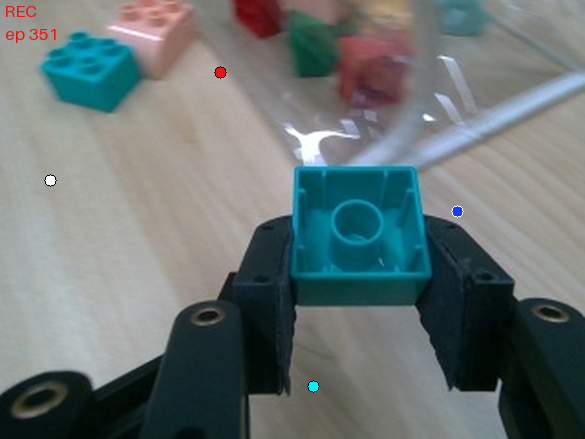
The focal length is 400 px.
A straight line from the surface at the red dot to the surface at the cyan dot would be 0.175 meters long.
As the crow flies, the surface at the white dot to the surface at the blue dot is 0.179 meters.
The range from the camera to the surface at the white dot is 0.181 meters.
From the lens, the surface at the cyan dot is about 0.130 meters away.
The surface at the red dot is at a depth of 0.227 meters.
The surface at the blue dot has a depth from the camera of 0.172 meters.
